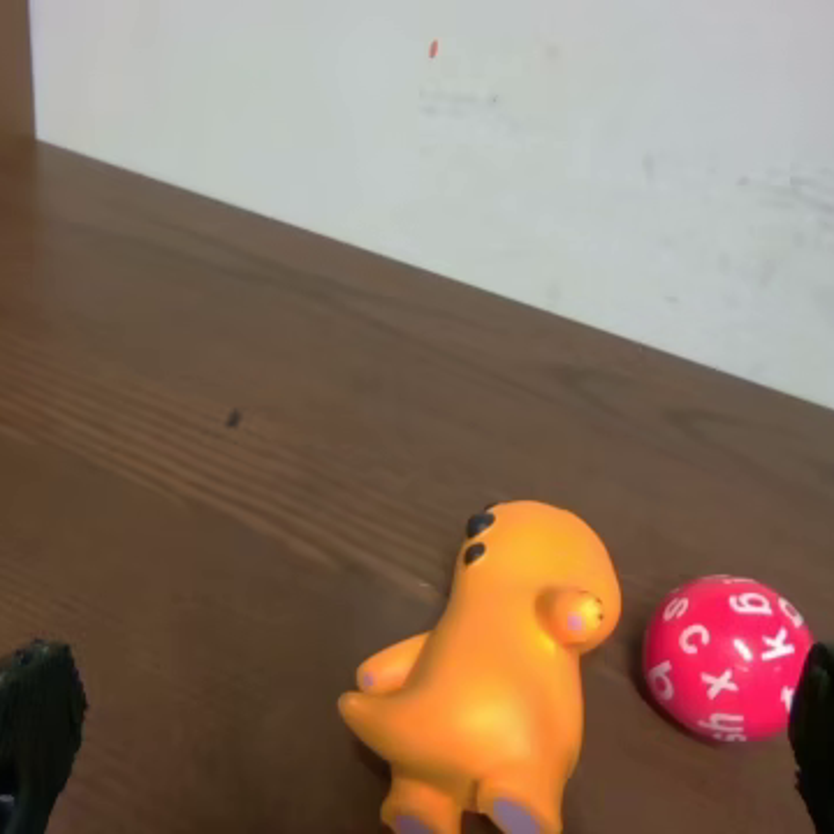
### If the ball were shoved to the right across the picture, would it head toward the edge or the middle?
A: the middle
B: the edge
B

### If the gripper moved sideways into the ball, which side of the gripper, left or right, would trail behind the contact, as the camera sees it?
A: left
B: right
A

